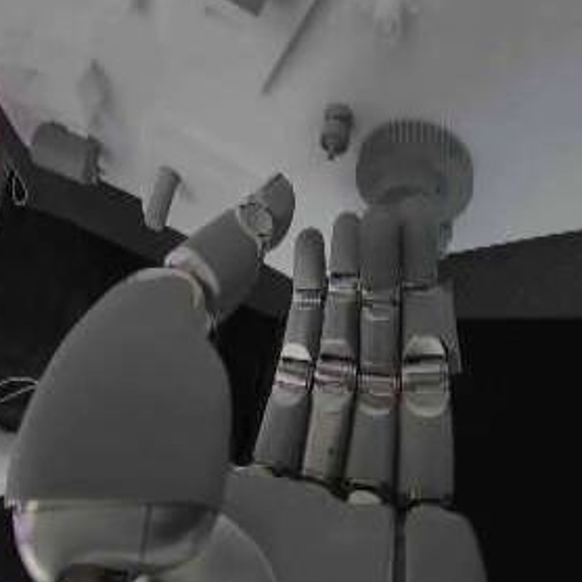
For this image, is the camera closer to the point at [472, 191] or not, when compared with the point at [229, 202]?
Yes
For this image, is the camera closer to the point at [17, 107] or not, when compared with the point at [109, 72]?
No
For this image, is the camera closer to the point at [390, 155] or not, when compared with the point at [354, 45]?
No
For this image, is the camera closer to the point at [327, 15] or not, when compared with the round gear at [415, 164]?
Yes
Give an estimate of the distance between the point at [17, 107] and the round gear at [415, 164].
Close to 0.308 m.
